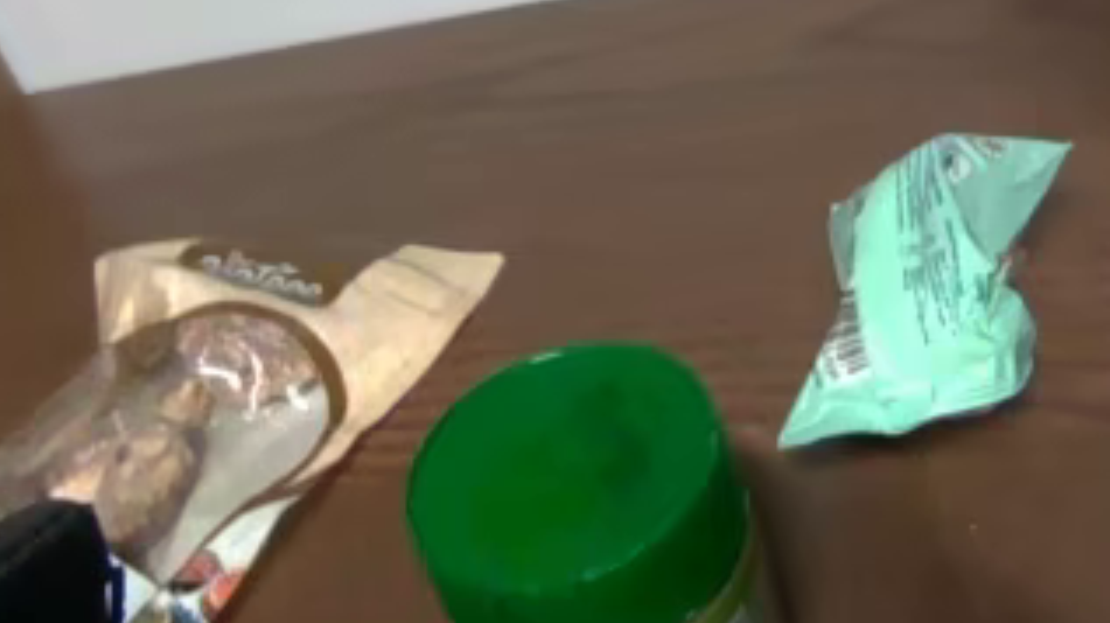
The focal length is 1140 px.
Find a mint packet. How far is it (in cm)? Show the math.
Position in the image: (926, 351)
Opposite edges: (839, 281), (1026, 311)
Size in the image = √((1026 − 839)² + (311 − 281)²) = 189 px
Actual size ≈ 4.9 cm
Depth = focal length × actual size / size in the image = 1140 × 4.9 / 189 = 29.6 cm
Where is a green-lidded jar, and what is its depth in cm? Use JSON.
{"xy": [586, 533], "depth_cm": 21.2}
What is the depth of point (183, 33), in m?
0.694
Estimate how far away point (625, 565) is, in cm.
20.5
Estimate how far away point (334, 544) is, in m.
0.339
